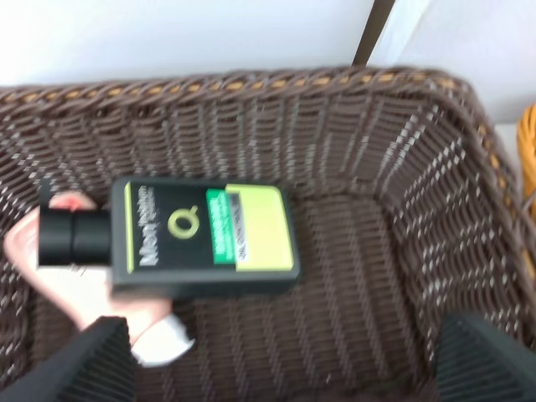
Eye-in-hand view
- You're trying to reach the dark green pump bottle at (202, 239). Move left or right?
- Left.
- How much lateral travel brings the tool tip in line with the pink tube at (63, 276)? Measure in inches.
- 4.5 inches to the left.
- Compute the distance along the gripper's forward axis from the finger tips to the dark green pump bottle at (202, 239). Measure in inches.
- Approx. 5.4 inches.
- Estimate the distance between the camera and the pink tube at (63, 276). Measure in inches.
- Approx. 10.9 inches.
